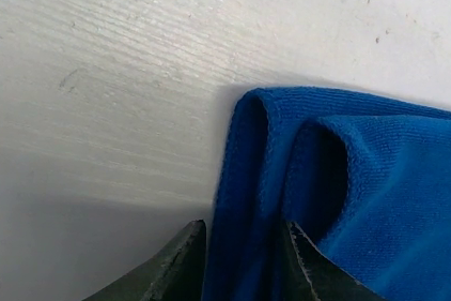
<question>Could you tell me how far to the left or right the blue cloth located at (448, 211) is from the fingers?
(A) left: 11 cm (B) right: 11 cm</question>
<answer>B</answer>
<question>Looking down the gripper's axis, how far ahead of the tips is the blue cloth located at (448, 211)?
(A) 3 cm (B) 4 cm</question>
<answer>B</answer>
